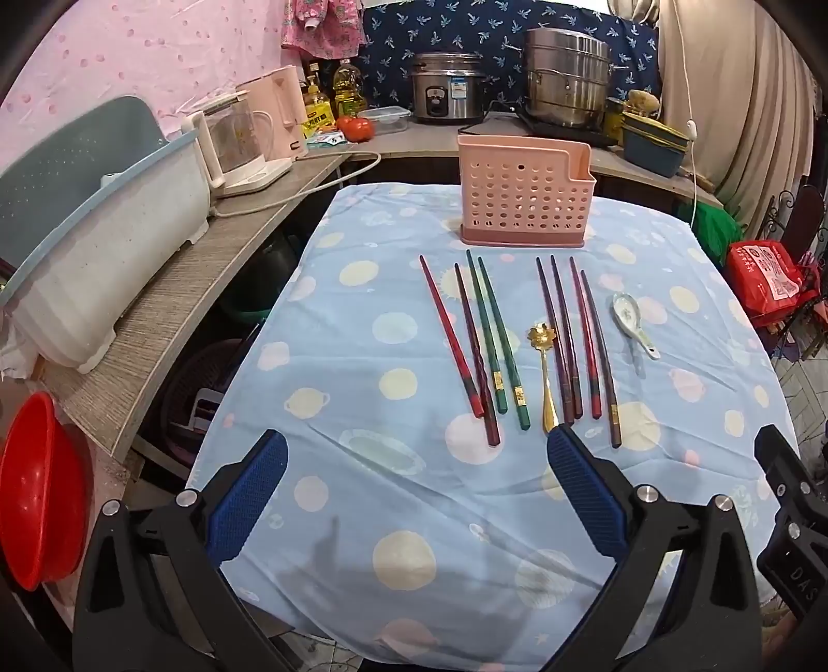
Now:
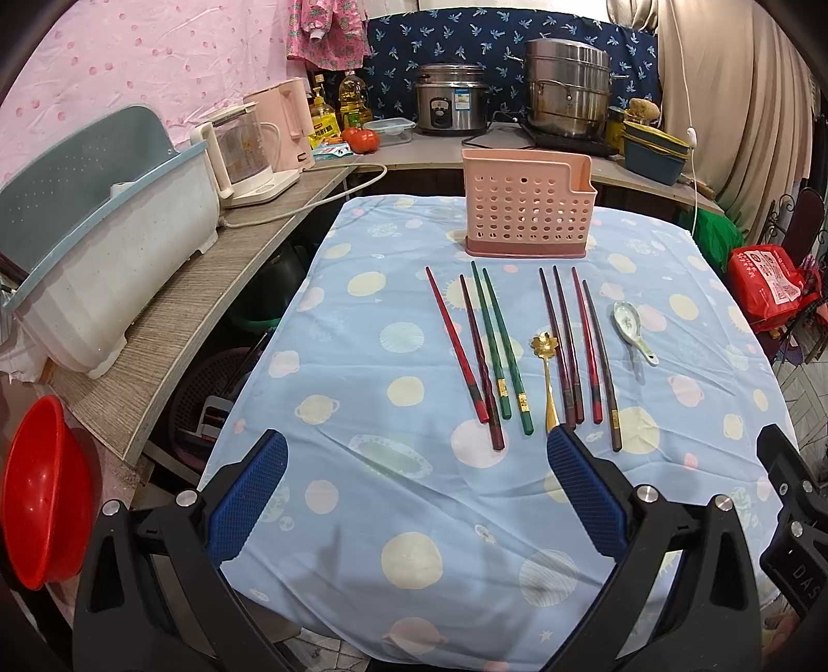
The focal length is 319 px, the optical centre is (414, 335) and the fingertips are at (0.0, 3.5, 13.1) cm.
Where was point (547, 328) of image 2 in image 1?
[545, 319]
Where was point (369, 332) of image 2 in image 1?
[361, 323]
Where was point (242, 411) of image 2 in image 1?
[231, 405]
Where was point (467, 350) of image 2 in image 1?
[462, 341]
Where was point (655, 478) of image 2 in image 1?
[655, 476]
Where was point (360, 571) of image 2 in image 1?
[352, 571]
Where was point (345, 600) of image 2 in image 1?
[336, 601]
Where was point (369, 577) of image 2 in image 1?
[361, 577]
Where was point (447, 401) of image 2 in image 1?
[440, 394]
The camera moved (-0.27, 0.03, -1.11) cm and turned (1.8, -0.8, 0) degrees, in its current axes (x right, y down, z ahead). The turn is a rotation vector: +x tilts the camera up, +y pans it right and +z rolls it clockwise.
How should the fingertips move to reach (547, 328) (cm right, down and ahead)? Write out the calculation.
Match in image 1: (545, 319)
Lens distortion: small
Corrected for the turn = (545, 319) rotated by (-1.8, 0.8, 0) degrees = (550, 329)
Disparity in x = 550 − 547 = 3 px, too small to triangulate
Depth by eye ≈ 33.6 cm
Right of the camera ≈ 15.0 cm
Down from the camera ≈ -0.8 cm
Offset = (right, down, depth) − fingertips = (15.0, -0.8, 33.6) − (0.0, 3.5, 13.1) = (15.0, -4.3, 20.5) cm
Would closing now pinch that exact spot? no
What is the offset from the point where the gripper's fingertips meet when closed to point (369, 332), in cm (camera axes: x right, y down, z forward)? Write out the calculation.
Match in image 1: (361, 323)
Lens distortion: small
Corrected for the turn = (361, 323) rotated by (-1.8, 0.8, 0) degrees = (366, 333)
Disparity in x = 366 − 369 = -3 px, too small to triangulate
Depth by eye ≈ 36.0 cm
Right of the camera = (x − centre x) × depth / focal length = (369 − 414) × 36.0 / 319 = -5.1 cm
Down from the camera = (y − centre y) × depth / focal length = (332 − 335) × 36.0 / 319 = -0.3 cm
Offset = (right, down, depth) − fingertips = (-5.1, -0.3, 36.0) − (0.0, 3.5, 13.1) = (-5.1, -3.8, 22.9) cm
Would closing now pinch that exact spot? no
